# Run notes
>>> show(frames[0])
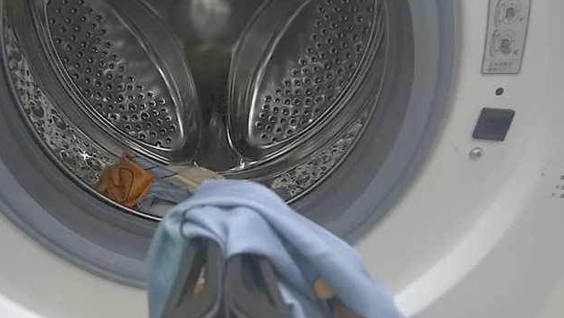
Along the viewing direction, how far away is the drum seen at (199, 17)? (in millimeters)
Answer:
About 528mm
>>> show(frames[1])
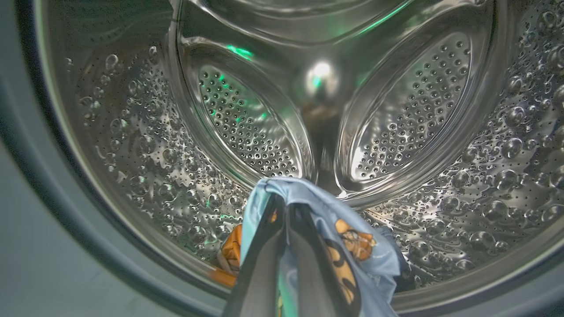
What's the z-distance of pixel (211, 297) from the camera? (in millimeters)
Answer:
About 176mm
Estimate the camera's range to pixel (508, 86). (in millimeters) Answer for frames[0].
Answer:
About 294mm
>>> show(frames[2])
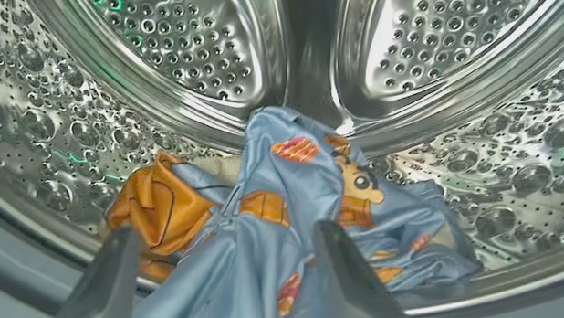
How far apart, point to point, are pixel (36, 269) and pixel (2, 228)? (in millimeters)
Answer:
About 23mm
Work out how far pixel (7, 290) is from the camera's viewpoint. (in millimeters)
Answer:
About 166mm
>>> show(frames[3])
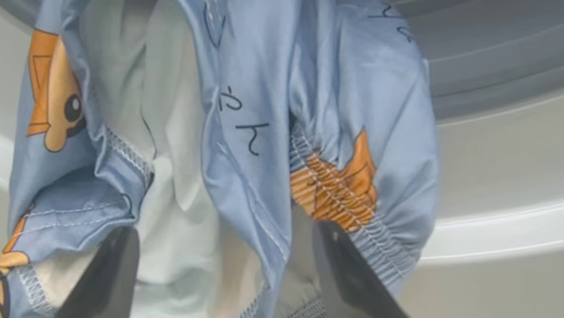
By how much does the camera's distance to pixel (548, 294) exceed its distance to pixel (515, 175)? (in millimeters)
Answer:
About 46mm
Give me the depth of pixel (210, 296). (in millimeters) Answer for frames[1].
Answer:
About 176mm
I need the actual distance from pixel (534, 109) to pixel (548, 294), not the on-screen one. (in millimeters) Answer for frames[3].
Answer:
About 123mm
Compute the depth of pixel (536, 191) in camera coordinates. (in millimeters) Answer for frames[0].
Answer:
About 318mm
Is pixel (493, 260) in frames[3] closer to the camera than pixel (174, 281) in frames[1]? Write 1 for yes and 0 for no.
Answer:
0
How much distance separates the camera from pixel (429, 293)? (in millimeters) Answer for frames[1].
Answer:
About 178mm
